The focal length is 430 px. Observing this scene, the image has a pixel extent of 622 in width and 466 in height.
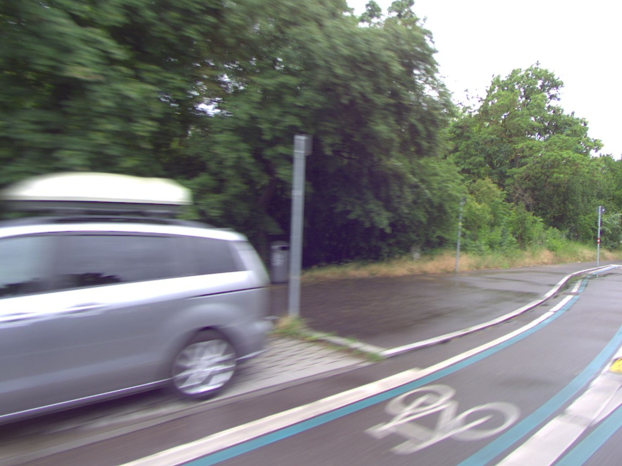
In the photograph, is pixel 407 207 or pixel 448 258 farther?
pixel 448 258

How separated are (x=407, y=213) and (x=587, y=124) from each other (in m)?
28.4

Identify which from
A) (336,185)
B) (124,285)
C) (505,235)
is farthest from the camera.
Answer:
(505,235)

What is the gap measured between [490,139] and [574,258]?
15008 millimetres

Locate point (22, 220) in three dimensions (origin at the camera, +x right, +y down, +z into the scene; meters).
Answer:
(-2.20, -0.09, 3.40)

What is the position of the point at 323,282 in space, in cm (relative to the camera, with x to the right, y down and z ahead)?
(32, 123, 1090)

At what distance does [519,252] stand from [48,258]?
65.0 ft

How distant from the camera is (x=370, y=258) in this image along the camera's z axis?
15.0 meters

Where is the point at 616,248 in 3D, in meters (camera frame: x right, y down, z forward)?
(22.20, 1.06, 29.62)

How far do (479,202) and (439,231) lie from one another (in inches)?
168

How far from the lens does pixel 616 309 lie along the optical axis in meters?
8.08

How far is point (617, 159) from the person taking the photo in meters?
32.5

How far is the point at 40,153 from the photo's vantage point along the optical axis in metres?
7.37

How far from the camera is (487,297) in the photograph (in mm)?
9253

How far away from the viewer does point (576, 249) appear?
23073 mm

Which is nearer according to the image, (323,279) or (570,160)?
(323,279)

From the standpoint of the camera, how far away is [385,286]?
10384 millimetres

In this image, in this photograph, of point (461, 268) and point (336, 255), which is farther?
point (336, 255)

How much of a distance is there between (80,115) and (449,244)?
13875 mm

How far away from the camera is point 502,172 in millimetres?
33884

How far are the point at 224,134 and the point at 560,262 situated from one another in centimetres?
1881

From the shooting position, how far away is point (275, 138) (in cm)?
981

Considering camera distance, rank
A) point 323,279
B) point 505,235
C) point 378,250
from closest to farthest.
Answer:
point 323,279 < point 378,250 < point 505,235
